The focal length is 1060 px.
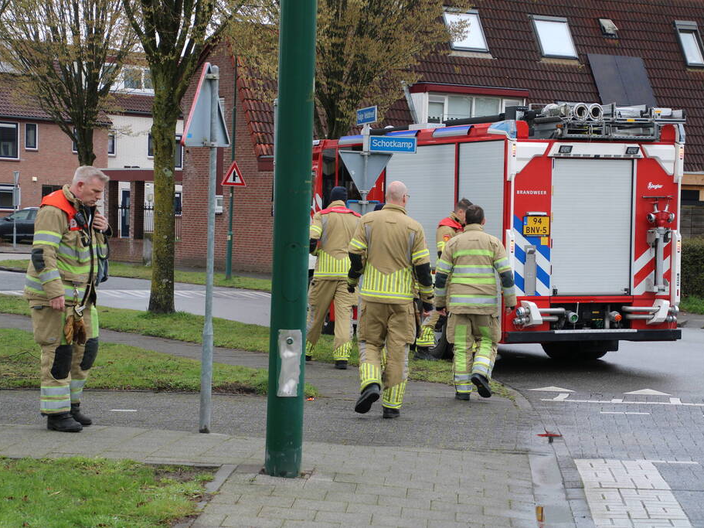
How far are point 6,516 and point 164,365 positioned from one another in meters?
5.63

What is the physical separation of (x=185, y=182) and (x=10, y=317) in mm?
19069

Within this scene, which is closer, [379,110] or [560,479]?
[560,479]

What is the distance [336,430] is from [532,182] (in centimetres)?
470

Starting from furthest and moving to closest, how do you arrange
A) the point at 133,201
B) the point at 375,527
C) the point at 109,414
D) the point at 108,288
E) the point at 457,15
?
1. the point at 133,201
2. the point at 457,15
3. the point at 108,288
4. the point at 109,414
5. the point at 375,527

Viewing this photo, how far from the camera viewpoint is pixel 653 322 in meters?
12.1

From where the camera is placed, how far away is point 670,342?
50.8ft

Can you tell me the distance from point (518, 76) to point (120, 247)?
14.9 m

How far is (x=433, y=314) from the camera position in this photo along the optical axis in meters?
12.6

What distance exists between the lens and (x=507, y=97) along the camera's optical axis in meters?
29.3

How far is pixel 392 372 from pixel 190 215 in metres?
27.0

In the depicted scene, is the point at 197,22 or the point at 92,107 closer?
the point at 197,22

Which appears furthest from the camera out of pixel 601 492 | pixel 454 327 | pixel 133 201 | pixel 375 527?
pixel 133 201

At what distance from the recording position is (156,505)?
5312 mm

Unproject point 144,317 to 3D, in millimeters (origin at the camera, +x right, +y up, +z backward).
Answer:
(-3033, -781, -15632)

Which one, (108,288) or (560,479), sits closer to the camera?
(560,479)

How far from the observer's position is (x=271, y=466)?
20.2 feet

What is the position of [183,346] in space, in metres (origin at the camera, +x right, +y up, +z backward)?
(-2.06, -1.01, -13.02)

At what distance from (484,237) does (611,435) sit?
232 centimetres

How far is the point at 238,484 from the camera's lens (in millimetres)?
5885

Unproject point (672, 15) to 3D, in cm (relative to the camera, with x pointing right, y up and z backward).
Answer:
(988, 767, -3264)

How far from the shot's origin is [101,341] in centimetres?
1314

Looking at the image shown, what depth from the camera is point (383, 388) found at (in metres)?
8.85
